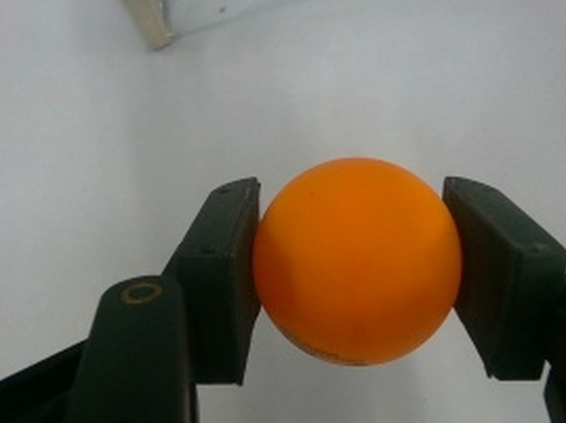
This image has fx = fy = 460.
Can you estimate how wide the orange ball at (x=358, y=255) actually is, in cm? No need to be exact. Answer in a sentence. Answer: The orange ball at (x=358, y=255) has a width of 4 cm.
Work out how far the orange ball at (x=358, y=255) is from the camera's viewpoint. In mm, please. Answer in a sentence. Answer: The depth of the orange ball at (x=358, y=255) is 85 mm.
